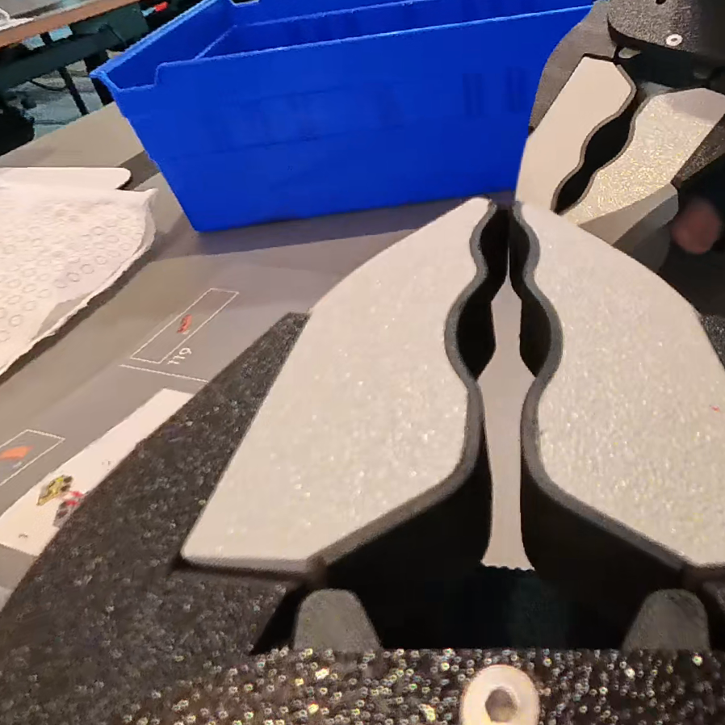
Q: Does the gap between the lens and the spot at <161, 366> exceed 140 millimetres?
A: Yes
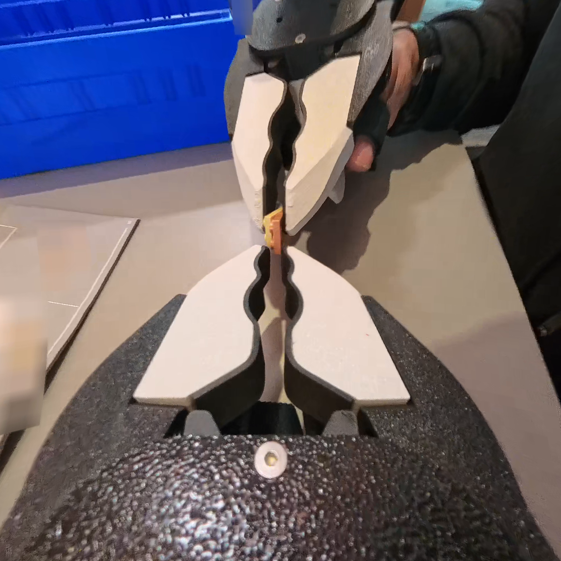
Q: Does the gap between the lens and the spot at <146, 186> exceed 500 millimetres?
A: No
